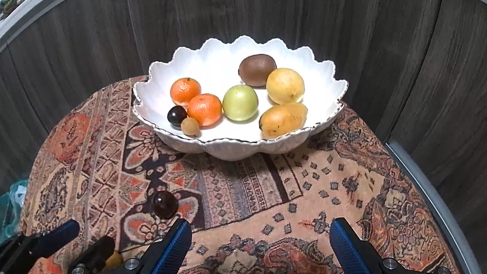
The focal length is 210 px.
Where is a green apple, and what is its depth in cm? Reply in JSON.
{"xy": [240, 103], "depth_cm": 25.2}
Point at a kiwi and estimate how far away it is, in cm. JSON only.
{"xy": [257, 69], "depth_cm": 30.2}
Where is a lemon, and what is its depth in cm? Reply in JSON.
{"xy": [284, 86], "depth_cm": 26.5}
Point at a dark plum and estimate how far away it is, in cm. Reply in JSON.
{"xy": [165, 203], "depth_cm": 18.5}
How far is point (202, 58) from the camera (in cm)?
32.9
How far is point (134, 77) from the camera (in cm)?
37.9
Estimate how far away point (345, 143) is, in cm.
24.5
